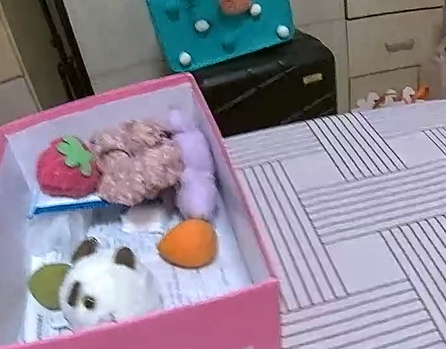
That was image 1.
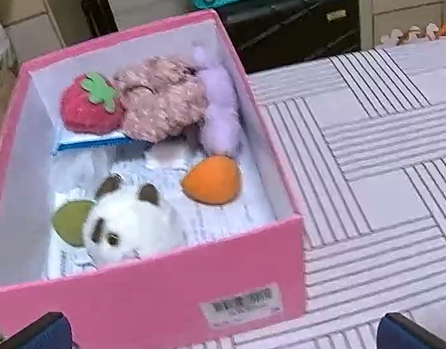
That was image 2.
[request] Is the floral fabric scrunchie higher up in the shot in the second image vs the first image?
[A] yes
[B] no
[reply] A
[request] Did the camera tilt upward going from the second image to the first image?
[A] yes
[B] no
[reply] A
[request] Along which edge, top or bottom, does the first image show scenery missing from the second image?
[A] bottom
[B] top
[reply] B
